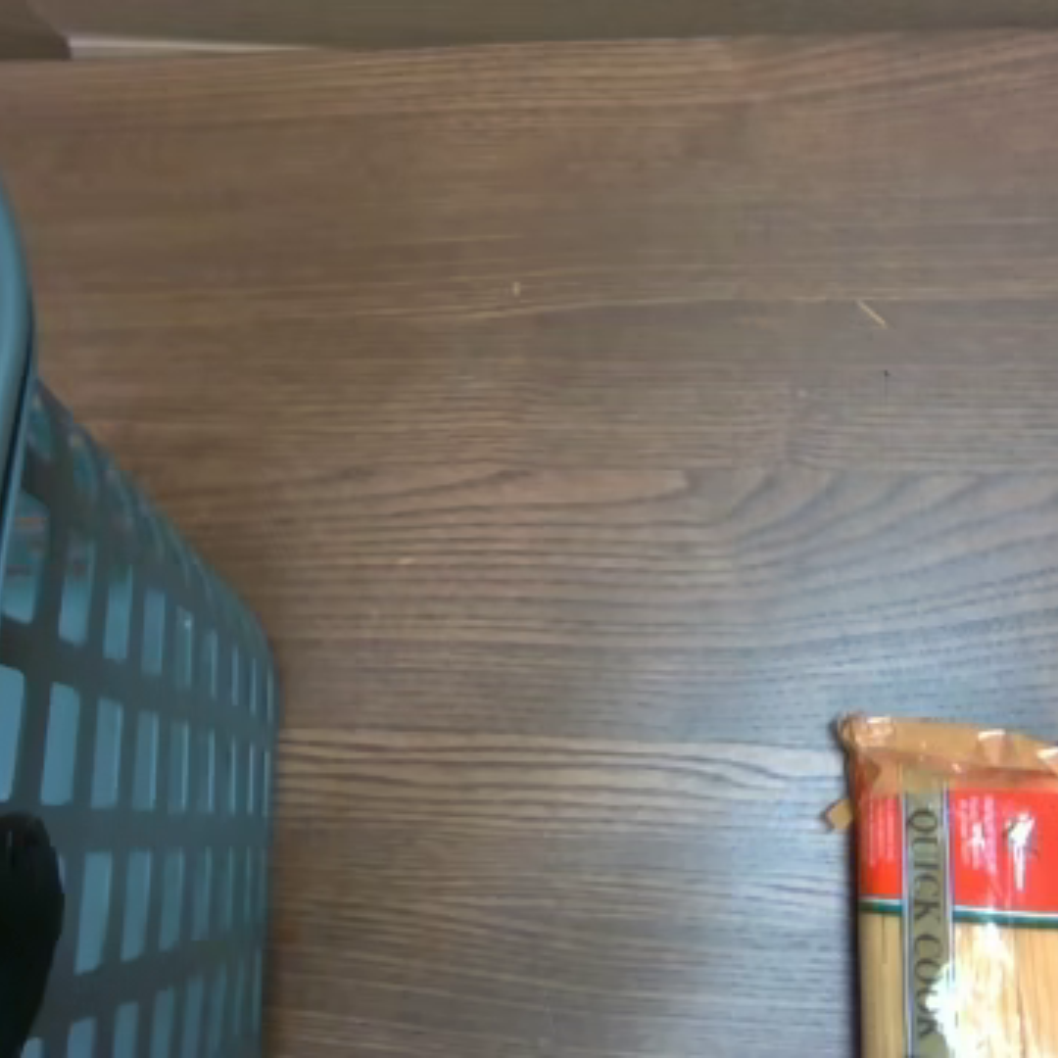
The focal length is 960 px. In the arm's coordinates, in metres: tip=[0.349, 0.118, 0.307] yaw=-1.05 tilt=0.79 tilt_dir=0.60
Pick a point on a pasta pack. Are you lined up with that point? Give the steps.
Pasta pack: at (971, 818)
Spot straight below the gripper: (607, 865)
Error right in the image ≈ 0.135 m
Error up in the image ≈ 0.017 m
Image right, in the arm's axes = (cos(yaw), sin(yaw)) = (cos(-1.05), sin(-1.05)) = (0.498, -0.867)
Image up, in the arm's axes = (-sin(yaw), cos(yaw)) = (0.867, 0.498)
Move = error right · image right + error up · image up = 0.135 · (0.498, -0.867) + 0.017 · (0.867, 0.498) = (0.082, -0.109) m
Target = tip + move = (0.349, 0.118) + (0.082, -0.109) = (0.431, 0.009) m
Length of the move = √(0.082² + (-0.109)²) = 0.136 m
Lined up (within 0.02 m)? 0.136 ≥ 0.02, so no
